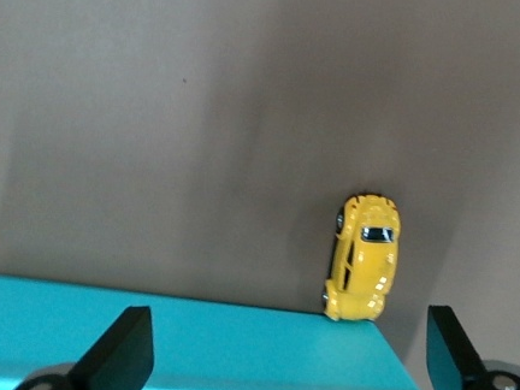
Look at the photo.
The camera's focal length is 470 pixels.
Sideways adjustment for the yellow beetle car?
Looks like 1.7 inches to the right.
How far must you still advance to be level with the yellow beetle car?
Approximately 7.3 inches.
